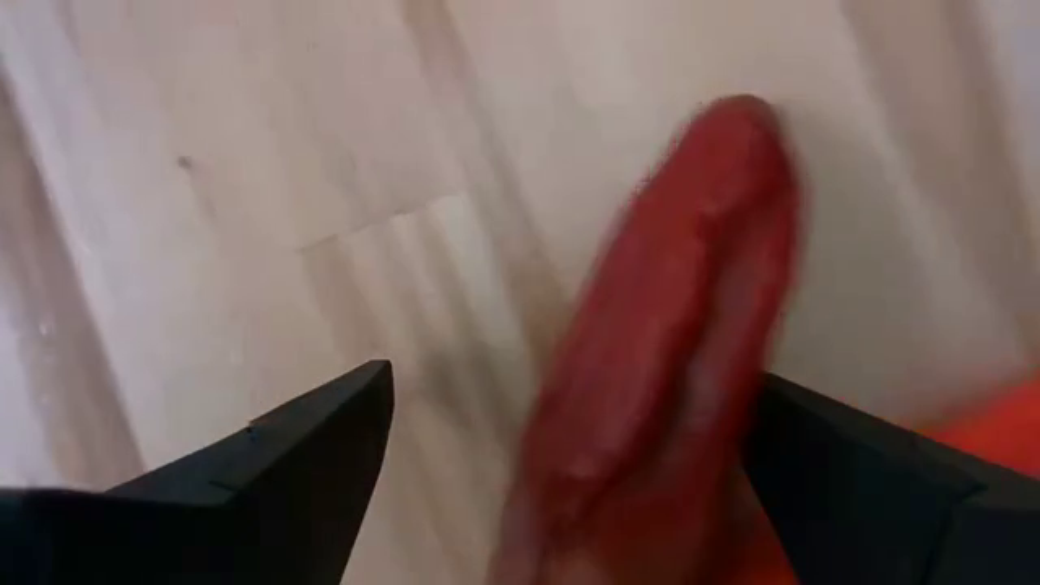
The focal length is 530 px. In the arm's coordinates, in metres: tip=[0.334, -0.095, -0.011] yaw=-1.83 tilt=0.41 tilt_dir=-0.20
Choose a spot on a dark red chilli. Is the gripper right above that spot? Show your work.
Dark red chilli: at (667, 358)
Going straight down, the gripper lands at: (571, 388)
Error right in the image ≈ 0.013 m
Error up in the image ≈ 0.008 m
Image right, in the arm's axes = (cos(yaw), sin(yaw)) = (cos(-1.83), sin(-1.83)) = (-0.256, -0.967)
Image up, in the arm's axes = (-sin(yaw), cos(yaw)) = (0.967, -0.256)
Move = error right × image right + error up × image up = 0.013 × (-0.256, -0.967) + 0.008 × (0.967, -0.256) = (0.004, -0.015) m
Goal = tip + move = (0.334, -0.095) + (0.004, -0.015) = (0.338, -0.110) m
Distance to move = √(0.004² + (-0.015)²) = 0.016 m
Lined up (within 0.02 m)? 0.016 < 0.02, so yes
